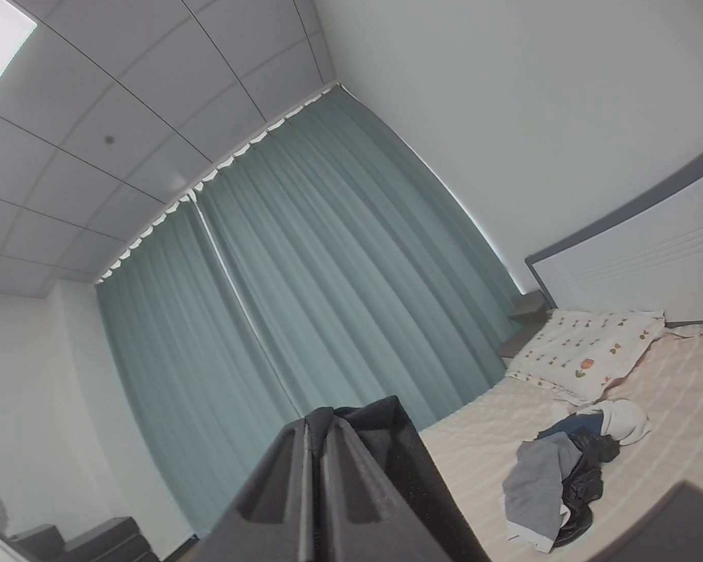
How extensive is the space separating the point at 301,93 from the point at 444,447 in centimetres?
265.2

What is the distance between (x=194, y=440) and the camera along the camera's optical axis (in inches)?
69.54

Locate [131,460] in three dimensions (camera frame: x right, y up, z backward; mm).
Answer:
(-1892, -1629, -1555)

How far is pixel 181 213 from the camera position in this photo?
209.5 centimetres

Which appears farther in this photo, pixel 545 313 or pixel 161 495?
pixel 161 495

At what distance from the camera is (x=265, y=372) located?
1.785m

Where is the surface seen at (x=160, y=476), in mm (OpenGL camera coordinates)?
(-1716, -1868, -1719)

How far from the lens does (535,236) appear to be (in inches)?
47.80

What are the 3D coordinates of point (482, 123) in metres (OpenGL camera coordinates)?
(0.620, 0.709, -1.071)

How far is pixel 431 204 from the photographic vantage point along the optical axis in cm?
183.7

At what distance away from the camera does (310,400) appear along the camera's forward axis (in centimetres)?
172.3

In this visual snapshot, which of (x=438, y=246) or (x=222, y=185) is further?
(x=222, y=185)

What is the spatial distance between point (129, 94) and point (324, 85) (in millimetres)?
1590

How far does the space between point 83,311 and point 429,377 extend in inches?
128.66

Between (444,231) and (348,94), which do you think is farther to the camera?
(348,94)

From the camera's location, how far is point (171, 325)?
6.354ft

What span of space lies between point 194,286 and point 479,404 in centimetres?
216.2

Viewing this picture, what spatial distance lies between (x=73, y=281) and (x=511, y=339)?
13.241 ft

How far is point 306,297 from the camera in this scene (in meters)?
1.831

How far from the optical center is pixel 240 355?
1.826m

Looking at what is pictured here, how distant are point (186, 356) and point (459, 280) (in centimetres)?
217.3
